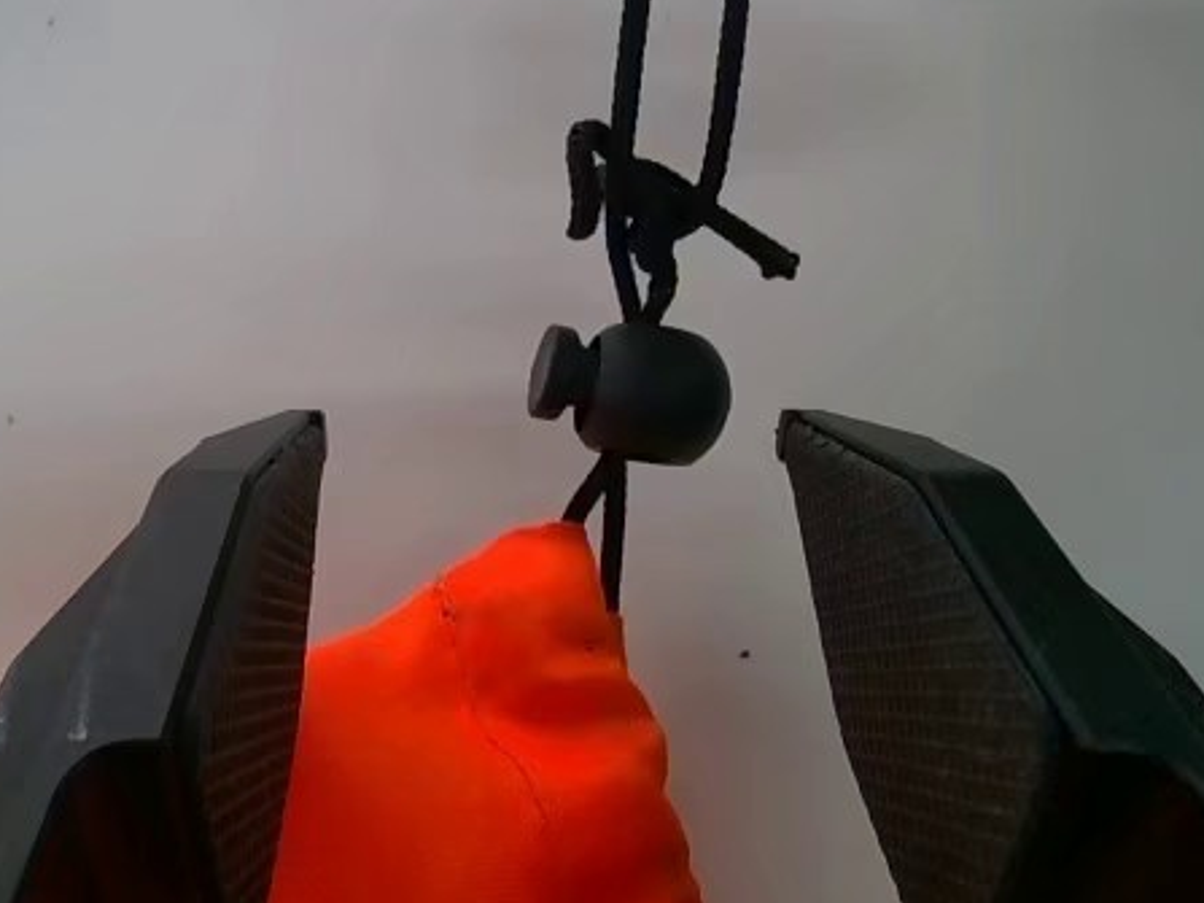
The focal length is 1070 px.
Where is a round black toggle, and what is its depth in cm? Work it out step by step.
Position in the image: (645, 392)
Edges: (532, 370), (727, 409)
Size in the image = √((727 − 532)² + (409 − 370)²) = 199 px
Real size ≈ 1.9 cm
Distance from the camera = focal length × real size / size in the image = 1070 × 1.9 / 199 = 10.2 cm
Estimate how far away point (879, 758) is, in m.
0.08
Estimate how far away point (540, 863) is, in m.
0.10
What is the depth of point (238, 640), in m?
0.07
